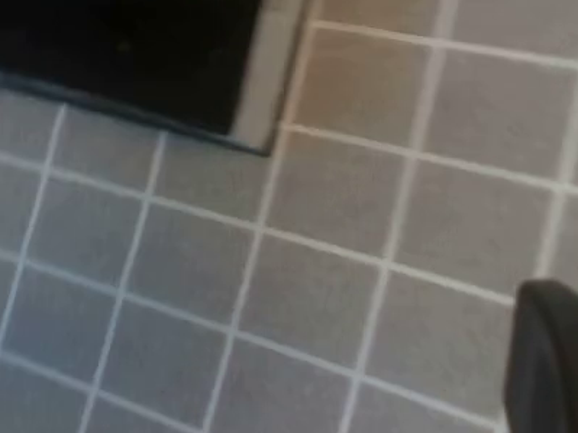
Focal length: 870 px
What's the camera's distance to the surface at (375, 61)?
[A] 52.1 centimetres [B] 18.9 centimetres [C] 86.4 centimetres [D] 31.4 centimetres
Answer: D
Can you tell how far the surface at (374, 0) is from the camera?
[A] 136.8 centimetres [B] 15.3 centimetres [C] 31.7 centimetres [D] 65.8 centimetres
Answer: C
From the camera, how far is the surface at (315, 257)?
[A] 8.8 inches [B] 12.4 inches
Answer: B
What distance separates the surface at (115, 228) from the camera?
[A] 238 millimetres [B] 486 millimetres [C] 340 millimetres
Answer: C
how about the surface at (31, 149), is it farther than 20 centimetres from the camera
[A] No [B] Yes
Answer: B
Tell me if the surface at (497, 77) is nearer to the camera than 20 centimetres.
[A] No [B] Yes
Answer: A
